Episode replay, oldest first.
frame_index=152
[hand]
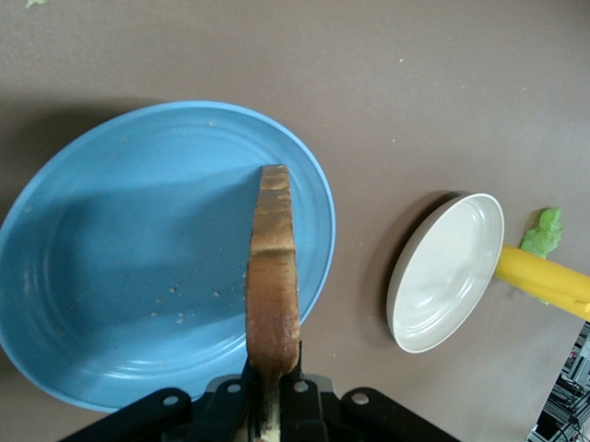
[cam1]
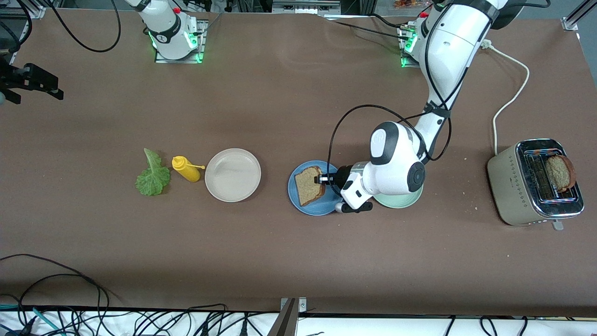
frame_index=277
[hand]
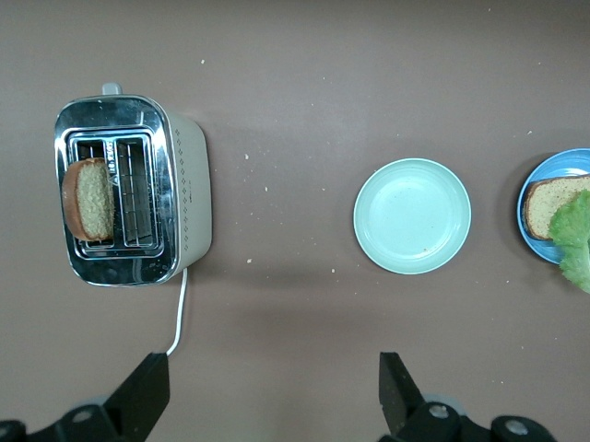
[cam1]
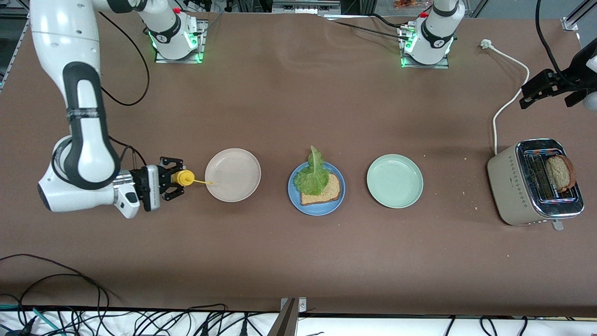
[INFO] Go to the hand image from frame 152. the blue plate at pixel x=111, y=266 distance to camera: 8.2 inches
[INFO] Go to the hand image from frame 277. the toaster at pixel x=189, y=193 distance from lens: 20.1 inches
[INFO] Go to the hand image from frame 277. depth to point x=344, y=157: 24.5 inches
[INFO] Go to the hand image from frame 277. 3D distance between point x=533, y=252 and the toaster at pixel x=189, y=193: 23.3 inches
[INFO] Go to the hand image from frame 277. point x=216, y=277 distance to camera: 25.7 inches
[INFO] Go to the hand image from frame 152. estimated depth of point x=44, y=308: 7.4 inches
